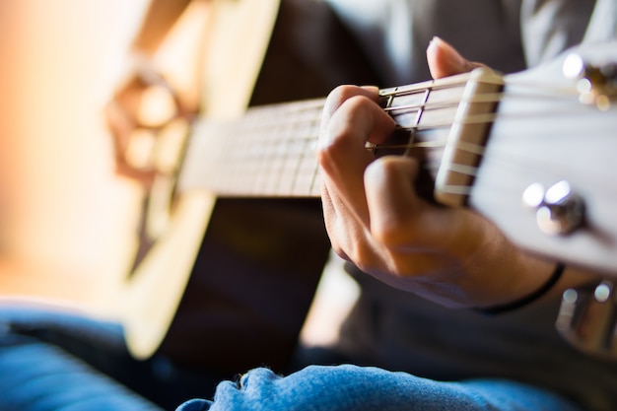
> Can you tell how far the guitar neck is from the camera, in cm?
46.3
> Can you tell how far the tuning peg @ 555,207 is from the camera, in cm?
31.0
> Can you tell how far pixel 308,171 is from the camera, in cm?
43.1
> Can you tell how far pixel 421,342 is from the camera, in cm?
55.8
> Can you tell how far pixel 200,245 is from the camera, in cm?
61.0
